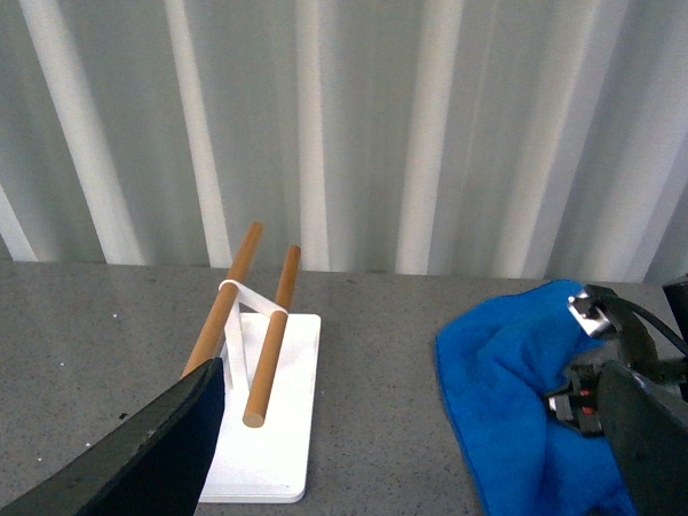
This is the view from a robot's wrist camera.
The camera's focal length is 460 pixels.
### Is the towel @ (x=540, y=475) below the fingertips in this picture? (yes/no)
Yes.

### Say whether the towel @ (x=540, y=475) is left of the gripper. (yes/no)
No.

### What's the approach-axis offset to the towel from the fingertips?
6.7 in.

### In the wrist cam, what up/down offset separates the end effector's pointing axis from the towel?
Down: 10.2 in.

